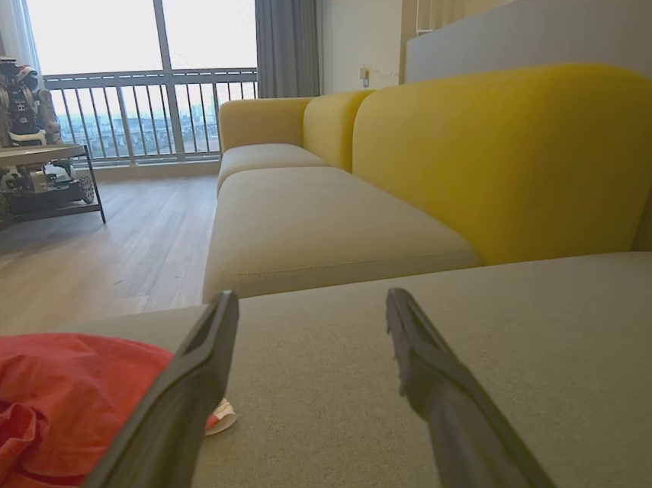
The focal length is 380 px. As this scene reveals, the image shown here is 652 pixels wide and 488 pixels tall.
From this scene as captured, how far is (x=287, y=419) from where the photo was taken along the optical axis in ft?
0.983

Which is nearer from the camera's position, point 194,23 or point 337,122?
point 337,122

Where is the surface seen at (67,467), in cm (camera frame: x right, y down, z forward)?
(-16.6, 14.4, 22.7)

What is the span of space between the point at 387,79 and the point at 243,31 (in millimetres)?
1801

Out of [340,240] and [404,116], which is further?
[404,116]

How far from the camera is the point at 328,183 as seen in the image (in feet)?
4.031

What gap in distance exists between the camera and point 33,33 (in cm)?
267.8

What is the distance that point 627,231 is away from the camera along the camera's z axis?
2.456ft

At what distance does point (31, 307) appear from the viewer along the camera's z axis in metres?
1.155

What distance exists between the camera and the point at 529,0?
0.974m

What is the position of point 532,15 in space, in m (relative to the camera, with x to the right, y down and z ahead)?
(0.536, -0.595, 0.968)

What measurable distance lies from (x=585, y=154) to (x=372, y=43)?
152.5 cm

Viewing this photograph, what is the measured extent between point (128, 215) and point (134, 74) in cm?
154.6

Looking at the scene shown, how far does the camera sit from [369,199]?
103.4cm

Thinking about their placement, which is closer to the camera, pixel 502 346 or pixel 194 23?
pixel 502 346

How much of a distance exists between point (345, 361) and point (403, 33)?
1657mm

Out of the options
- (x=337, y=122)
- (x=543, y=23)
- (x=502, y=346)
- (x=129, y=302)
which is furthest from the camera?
(x=337, y=122)

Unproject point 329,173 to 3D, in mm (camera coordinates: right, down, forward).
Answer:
(9, -260, 1375)

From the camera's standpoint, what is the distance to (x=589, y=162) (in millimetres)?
687

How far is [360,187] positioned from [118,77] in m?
2.750

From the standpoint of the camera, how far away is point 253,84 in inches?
121.92

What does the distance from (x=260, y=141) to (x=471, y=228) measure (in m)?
1.893

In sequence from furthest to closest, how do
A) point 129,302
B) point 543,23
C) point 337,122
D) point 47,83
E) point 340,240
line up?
point 47,83
point 337,122
point 129,302
point 543,23
point 340,240
